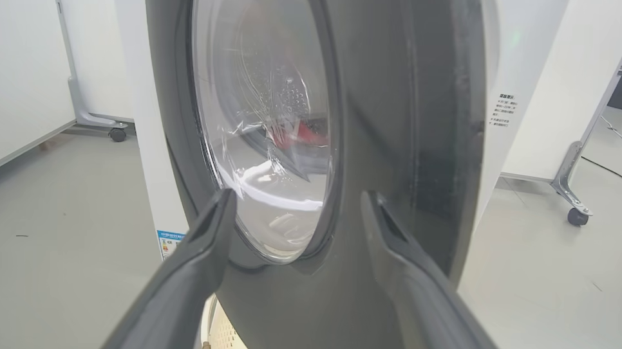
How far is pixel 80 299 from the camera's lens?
608mm

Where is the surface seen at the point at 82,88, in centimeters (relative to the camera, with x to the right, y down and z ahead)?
(-85.9, -32.4, 114.1)

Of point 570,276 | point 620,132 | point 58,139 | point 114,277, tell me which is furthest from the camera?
point 620,132

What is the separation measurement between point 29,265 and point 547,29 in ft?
3.379

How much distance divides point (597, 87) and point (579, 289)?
0.610 m

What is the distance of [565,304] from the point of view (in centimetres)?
72.0

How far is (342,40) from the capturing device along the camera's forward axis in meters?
0.109

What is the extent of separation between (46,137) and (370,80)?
1317 millimetres

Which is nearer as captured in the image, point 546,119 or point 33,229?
point 33,229

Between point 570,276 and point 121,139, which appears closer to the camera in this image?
point 570,276

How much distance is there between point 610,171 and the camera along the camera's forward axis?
1.442 metres

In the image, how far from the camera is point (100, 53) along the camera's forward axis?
3.521 ft

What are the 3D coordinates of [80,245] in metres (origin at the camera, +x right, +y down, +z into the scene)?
(-0.548, 0.171, 0.731)

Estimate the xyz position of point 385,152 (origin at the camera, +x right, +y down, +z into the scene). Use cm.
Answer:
(2.5, -0.8, 10.8)

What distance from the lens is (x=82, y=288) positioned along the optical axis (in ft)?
2.075

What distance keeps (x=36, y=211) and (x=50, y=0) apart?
0.676 m

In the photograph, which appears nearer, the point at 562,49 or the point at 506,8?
the point at 506,8

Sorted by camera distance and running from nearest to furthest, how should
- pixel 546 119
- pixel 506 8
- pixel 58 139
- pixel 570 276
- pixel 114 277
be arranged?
pixel 506 8
pixel 114 277
pixel 570 276
pixel 546 119
pixel 58 139

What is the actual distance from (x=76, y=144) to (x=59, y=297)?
2.594ft

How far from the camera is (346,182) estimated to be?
128 millimetres

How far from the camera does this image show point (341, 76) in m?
0.113

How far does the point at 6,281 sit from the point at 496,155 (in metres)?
0.954

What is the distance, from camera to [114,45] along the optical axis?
1054 mm
